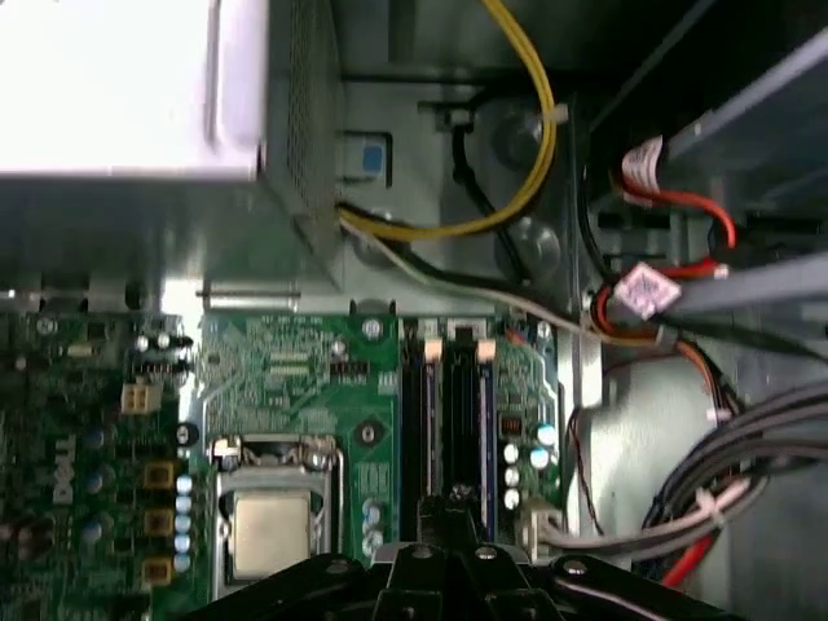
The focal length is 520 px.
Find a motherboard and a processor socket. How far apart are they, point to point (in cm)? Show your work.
Motherboard: at (299, 364), depth ≈ 21.3 cm
Processor socket: at (272, 516), depth ≈ 20.2 cm
Offset in the image plane ≈ 6.0 cm
Depth offset = 21.3 - 20.2 = 1.1 cm
Total distance = sqrt(offset in the image plane^2 + depth offset^2) = sqrt(6.0^2 + 1.1^2) = 6.1 cm
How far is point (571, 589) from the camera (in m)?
0.100
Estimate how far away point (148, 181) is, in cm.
7.8
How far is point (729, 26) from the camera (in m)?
0.139
